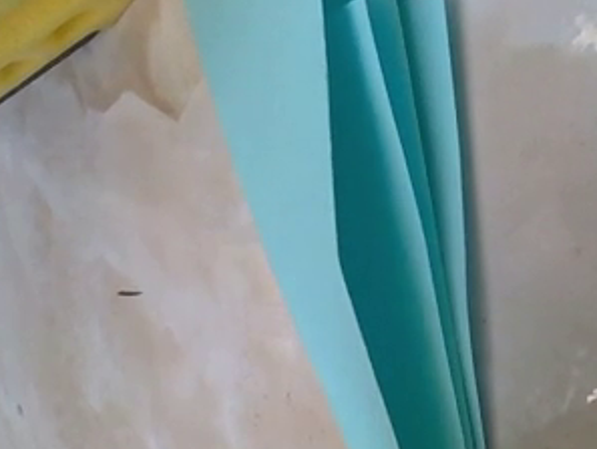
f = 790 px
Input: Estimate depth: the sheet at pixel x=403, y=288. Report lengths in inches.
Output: 3.4 inches
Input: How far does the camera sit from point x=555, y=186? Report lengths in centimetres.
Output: 7.0 centimetres
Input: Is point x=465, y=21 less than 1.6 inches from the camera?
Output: No
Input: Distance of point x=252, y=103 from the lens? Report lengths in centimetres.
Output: 10.4 centimetres
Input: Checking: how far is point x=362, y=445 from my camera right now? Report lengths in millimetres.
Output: 98 millimetres
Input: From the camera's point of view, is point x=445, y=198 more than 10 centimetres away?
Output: No
